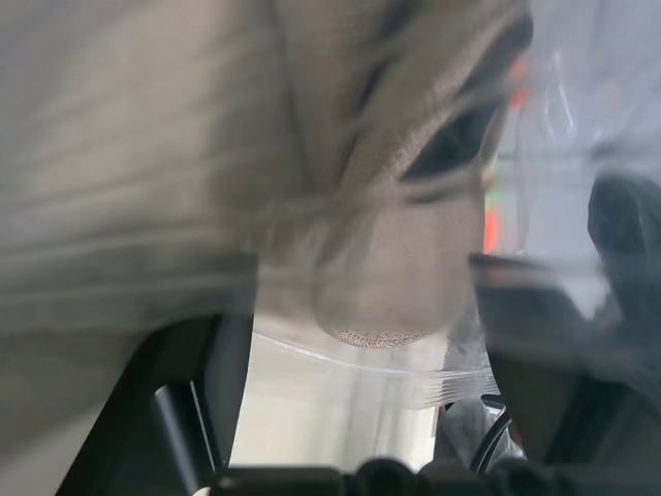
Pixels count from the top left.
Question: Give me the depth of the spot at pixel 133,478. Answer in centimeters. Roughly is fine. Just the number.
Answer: 7

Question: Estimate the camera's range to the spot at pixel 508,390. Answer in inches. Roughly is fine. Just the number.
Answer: 3

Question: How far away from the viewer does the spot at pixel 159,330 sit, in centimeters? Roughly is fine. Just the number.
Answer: 7

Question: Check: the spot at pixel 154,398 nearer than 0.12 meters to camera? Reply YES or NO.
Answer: YES.

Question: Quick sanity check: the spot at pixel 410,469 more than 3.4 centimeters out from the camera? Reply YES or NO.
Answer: YES.

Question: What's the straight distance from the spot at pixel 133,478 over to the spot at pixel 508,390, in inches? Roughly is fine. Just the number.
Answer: 3

